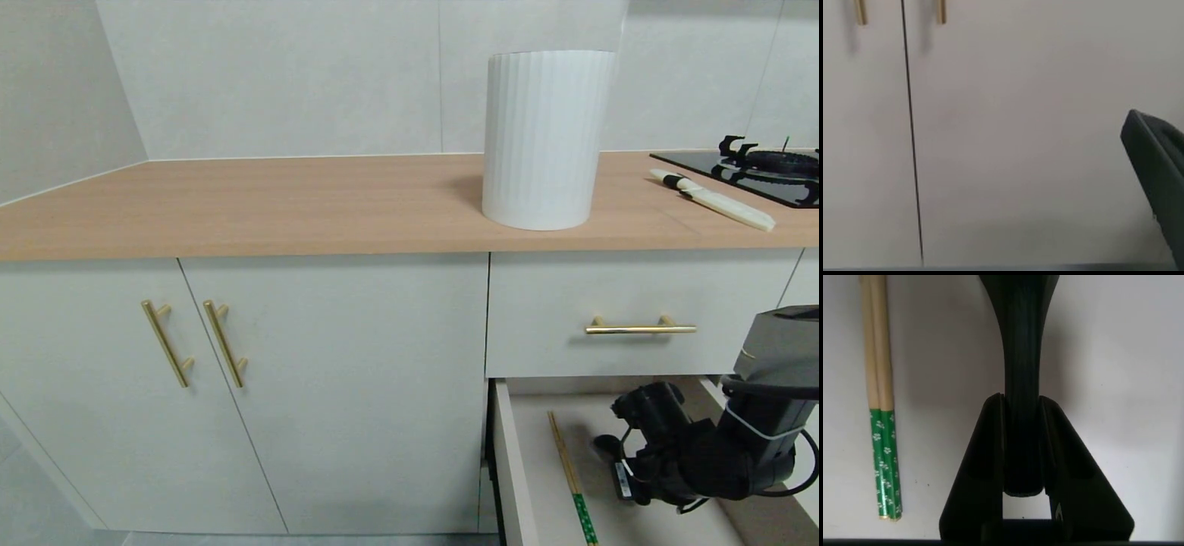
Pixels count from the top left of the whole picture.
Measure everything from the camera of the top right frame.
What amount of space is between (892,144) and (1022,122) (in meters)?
0.172

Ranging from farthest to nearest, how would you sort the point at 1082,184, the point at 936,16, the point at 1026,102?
1. the point at 1082,184
2. the point at 1026,102
3. the point at 936,16

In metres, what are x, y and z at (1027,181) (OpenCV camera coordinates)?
(0.033, 0.067, 0.628)

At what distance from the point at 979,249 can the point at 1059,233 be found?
137 millimetres

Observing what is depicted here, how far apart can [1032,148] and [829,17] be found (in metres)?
0.309

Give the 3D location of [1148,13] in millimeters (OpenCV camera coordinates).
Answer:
(153, -131, 485)

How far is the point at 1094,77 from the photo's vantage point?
0.527 metres

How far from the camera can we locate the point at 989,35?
470mm

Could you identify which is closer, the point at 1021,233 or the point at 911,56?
the point at 911,56

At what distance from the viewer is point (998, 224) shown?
0.686 metres

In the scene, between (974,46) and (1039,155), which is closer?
(974,46)

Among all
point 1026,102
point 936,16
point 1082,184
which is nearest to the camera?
point 936,16

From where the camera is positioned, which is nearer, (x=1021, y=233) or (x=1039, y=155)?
(x=1039, y=155)

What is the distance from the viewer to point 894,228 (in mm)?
656

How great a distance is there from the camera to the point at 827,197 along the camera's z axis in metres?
0.589

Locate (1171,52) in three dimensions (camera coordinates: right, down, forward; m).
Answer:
(0.191, -0.095, 0.521)

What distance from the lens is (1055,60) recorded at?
0.504 metres

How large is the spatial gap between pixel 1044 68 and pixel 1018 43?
0.047 metres

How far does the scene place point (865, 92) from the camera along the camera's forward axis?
48.9 centimetres

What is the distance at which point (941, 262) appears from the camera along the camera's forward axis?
73.3cm

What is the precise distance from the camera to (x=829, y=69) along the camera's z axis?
46.2 cm

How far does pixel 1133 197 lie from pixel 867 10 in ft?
1.569

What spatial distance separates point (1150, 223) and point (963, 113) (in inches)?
15.44
